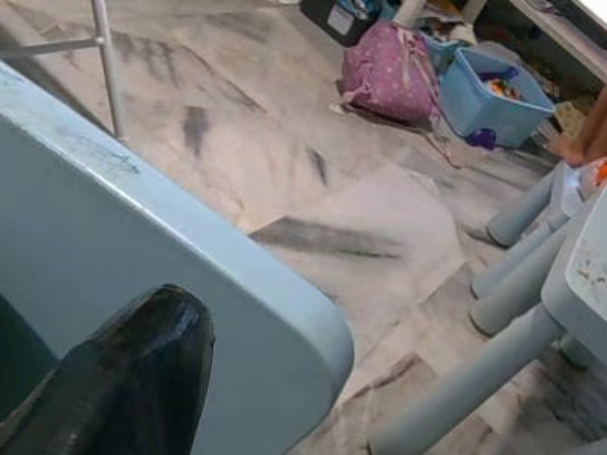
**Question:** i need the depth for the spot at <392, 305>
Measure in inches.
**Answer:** 50.1 in

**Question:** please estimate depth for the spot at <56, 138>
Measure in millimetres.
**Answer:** 271 mm

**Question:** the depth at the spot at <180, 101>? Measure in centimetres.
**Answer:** 145.0 cm

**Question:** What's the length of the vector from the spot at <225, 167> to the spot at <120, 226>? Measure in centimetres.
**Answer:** 109.5 cm

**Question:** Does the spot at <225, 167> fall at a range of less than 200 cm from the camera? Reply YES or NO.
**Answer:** YES

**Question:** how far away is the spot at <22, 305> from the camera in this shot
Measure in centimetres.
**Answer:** 31.3 cm

